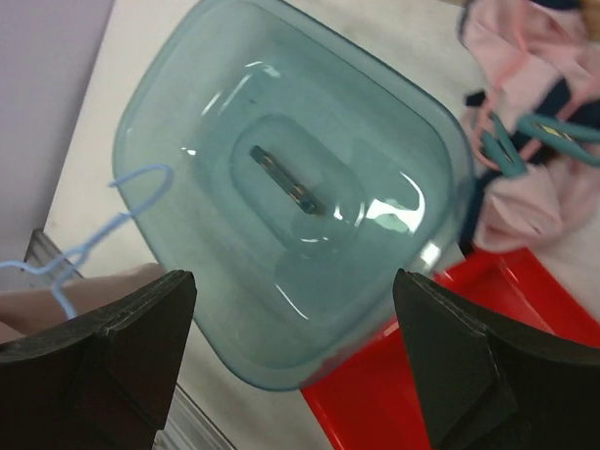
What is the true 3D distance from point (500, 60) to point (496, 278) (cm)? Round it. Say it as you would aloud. Fifteen centimetres.
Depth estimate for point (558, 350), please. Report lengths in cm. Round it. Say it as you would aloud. Seven centimetres.
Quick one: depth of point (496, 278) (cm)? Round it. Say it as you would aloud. Twenty-seven centimetres.
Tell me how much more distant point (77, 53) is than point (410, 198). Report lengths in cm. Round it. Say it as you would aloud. Thirty-one centimetres.
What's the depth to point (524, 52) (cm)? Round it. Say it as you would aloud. Twenty-four centimetres.
